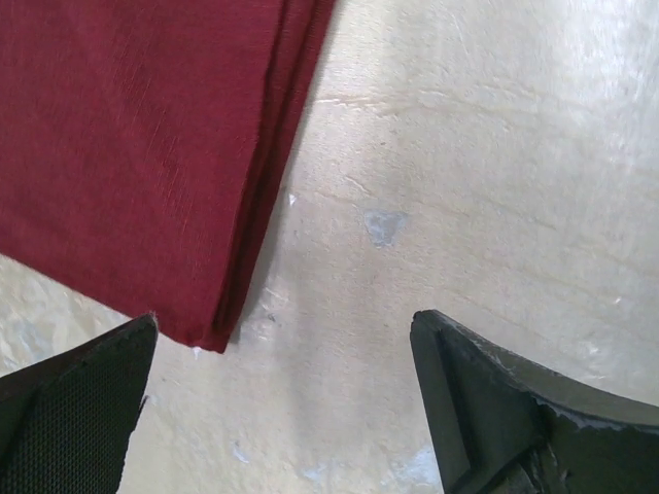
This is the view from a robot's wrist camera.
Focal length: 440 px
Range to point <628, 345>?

0.175 meters

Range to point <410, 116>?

0.182 meters

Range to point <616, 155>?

0.169 meters

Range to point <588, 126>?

0.170 meters

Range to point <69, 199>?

0.215 meters

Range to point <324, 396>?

0.204 meters

